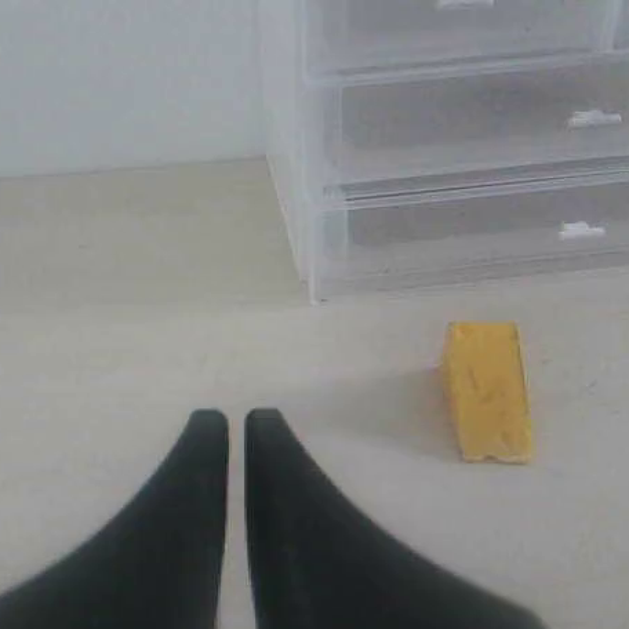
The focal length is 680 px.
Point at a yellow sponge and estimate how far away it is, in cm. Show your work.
Position in the image: (486, 391)
Edge pixels: (478, 322), (494, 461)
Size in the image = √((494 - 478)² + (461 - 322)²) = 140 px
True size ≈ 7.2 cm
Depth = focal length · true size / size in the image = 680 · 7.2 / 140 = 35.0 cm
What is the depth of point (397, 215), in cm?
44.8
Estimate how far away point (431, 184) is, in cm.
43.8
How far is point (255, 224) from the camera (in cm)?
58.0
